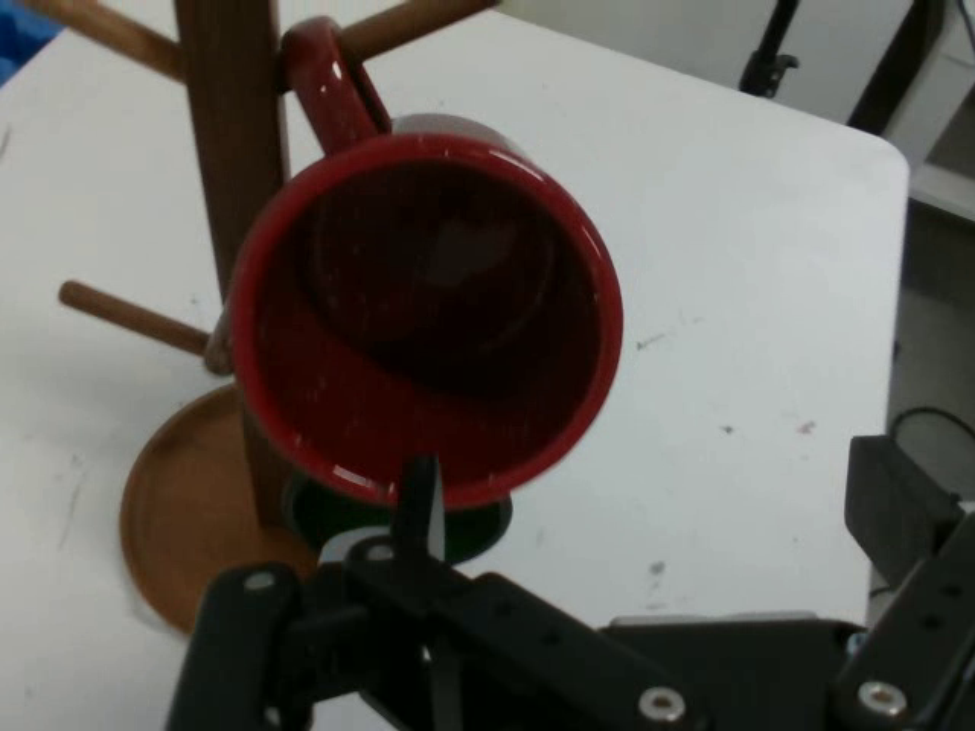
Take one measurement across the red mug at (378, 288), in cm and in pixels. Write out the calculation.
Physical size ≈ 9.7 cm
Edges: (264, 210), (585, 428)
Size in pixels = sqrt((585 - 264)^2 + (428 - 210)^2) = 388 px
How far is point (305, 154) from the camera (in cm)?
59.8
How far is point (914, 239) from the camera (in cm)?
141.8
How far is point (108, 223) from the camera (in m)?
0.544
